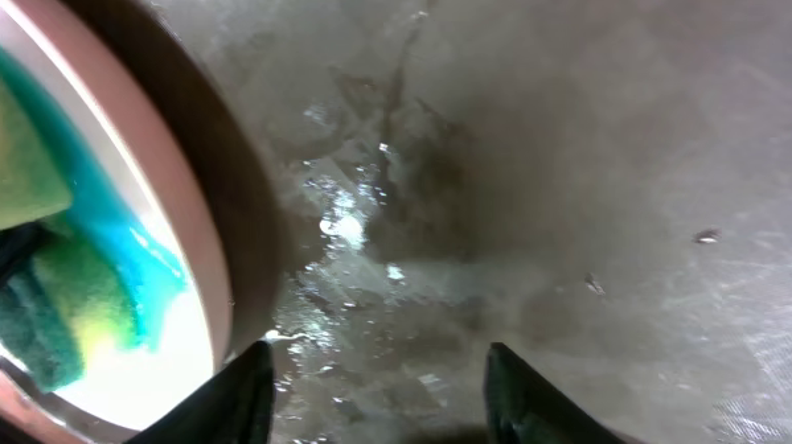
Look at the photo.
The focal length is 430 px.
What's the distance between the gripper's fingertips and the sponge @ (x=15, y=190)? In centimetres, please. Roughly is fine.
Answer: 11
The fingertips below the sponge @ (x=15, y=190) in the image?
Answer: yes
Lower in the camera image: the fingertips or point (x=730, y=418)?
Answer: point (x=730, y=418)
